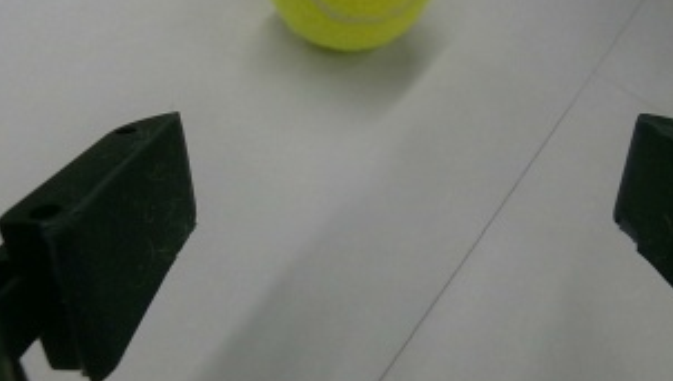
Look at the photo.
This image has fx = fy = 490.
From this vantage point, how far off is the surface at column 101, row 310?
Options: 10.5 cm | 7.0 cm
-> 7.0 cm
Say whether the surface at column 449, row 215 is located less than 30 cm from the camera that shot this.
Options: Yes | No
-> Yes
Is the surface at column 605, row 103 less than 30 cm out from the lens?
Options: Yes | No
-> Yes
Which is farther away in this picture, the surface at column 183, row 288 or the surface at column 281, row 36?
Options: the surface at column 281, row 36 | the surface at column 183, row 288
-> the surface at column 281, row 36
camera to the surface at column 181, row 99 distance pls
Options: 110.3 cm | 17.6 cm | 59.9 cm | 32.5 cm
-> 17.6 cm
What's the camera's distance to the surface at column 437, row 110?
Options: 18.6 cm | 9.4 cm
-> 18.6 cm
